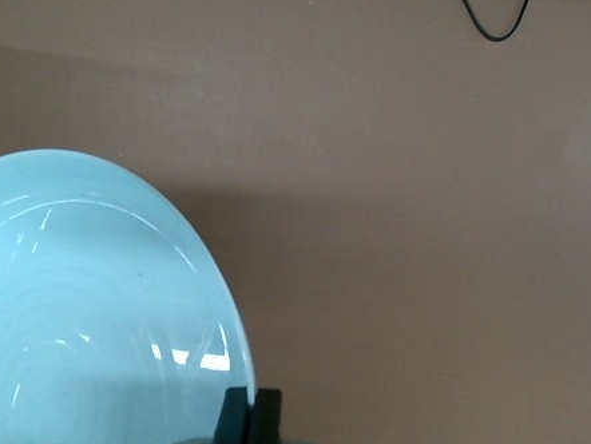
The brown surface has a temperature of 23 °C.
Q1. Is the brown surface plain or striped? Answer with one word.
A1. Plain

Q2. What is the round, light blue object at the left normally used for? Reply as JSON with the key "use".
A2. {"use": "holding or serving food"}

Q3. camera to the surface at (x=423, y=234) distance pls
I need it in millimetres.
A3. Roughly 604mm

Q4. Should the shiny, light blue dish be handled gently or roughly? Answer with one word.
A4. Gently

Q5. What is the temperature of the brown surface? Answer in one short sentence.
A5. The brown surface is at 23 °C.

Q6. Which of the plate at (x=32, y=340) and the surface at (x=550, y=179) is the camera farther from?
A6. The surface at (x=550, y=179)

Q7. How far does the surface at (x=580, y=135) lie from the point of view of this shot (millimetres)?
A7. Roughly 612mm

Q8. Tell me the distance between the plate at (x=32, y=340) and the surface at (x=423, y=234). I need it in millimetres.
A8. Roughly 489mm

